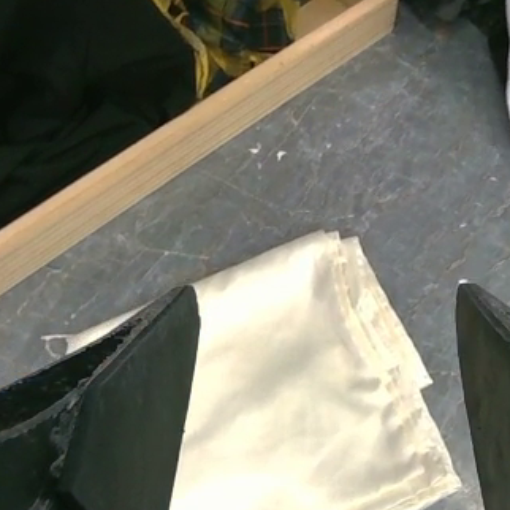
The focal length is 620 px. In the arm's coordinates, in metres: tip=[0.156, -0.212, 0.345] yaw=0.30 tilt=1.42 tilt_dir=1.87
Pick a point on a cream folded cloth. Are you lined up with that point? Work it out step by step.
Cream folded cloth: at (311, 428)
Spot straight below the gripper: (316, 486)
Offset right in the image ≈ -0.005 m
Offset up in the image ≈ 0.039 m
Image right, in the arm's axes = (cos(yaw), sin(yaw)) = (cos(0.30), sin(0.30)) = (0.955, 0.296)
Image up, in the arm's axes = (-sin(yaw), cos(yaw)) = (-0.296, 0.955)
Move = offset right × image right + offset up × image up = -0.005 × (0.955, 0.296) + 0.039 × (-0.296, 0.955) = (-0.016, 0.036) m
Target = tip + move = (0.156, -0.212) + (-0.016, 0.036) = (0.140, -0.176) m
Length of the move = √((-0.016)² + 0.036²) = 0.039 m
Lined up (within 0.02 m)? 0.039 ≥ 0.02, so no
